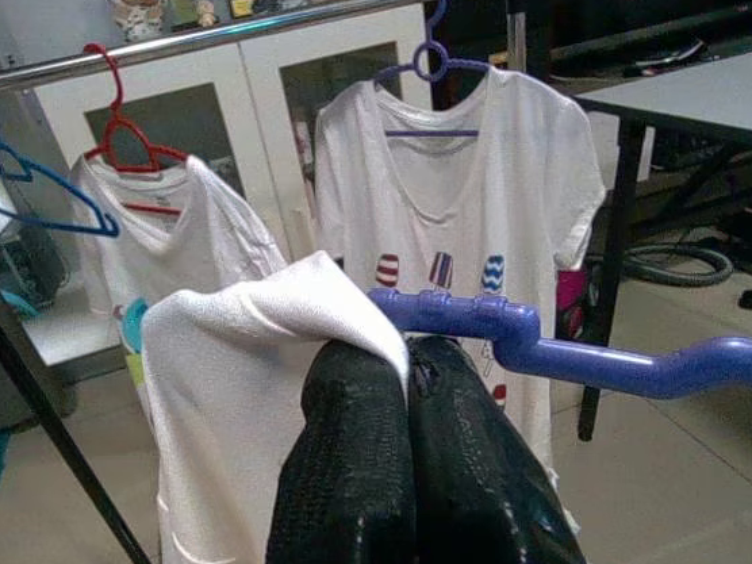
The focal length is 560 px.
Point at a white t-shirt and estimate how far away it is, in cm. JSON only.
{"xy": [468, 217], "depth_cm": 67.7}
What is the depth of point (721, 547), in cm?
89.0
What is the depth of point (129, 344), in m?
0.74
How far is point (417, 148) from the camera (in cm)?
66.6
